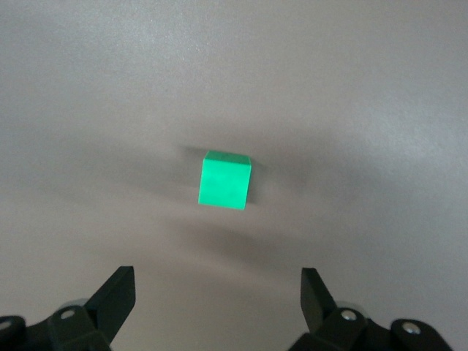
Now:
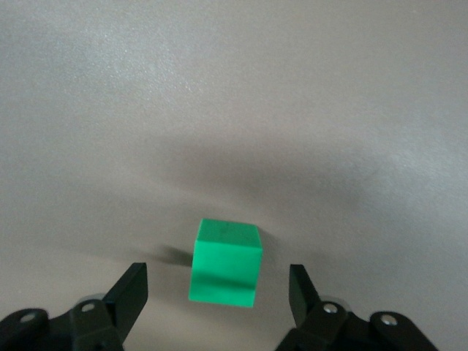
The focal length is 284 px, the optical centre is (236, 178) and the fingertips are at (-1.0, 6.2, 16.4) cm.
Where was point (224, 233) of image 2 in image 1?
[224, 158]
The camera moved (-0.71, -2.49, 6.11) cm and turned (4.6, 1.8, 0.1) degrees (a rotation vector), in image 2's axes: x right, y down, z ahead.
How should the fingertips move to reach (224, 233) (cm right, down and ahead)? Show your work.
Match in image 1: (224, 158)
Lens distortion: small
Corrected for the turn = (224, 158) rotated by (-4.6, -1.8, -0.1) degrees = (215, 181)
Parallax in y = 181 − 233 = -52 px
Pixels from centre = 181 − 178 = 3 px
Depth = (focal length × move down − pixels from centre × move ahead) ÷ parallax = (284 × (-2.49) − 3 × 6.11) ÷ (-52) = (-707.16 − 18.33) ÷ (-52) = -725.49 ÷ (-52) = 14.0 cm
Right of the camera = (x − centre x) × depth ÷ focal length = (224 − 236) × 14.0 ÷ 284 = -0.6 cm
Down from the camera = (y − centre y) × depth ÷ focal length = (233 − 178) × 14.0 ÷ 284 = 2.7 cm
Offset = (right, down, depth) − fingertips = (-0.6, 2.7, 14.0) − (-1.0, 6.2, 16.4) = (0.4, -3.5, -2.4) cm
Between the fingers? no
